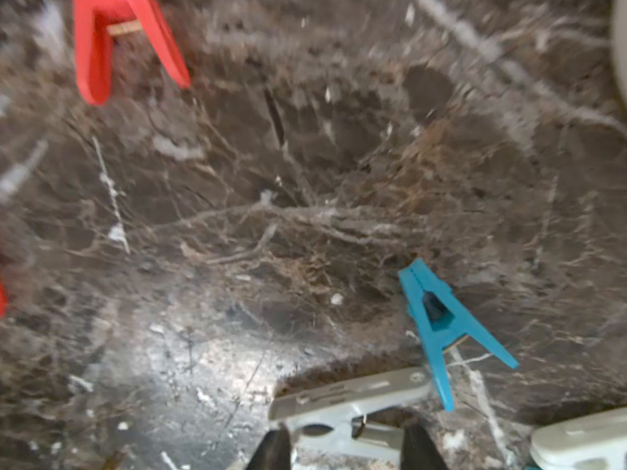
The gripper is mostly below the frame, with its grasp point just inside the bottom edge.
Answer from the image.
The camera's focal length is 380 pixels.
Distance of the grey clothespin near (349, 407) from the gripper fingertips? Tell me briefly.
My estimate: 0.029 m.

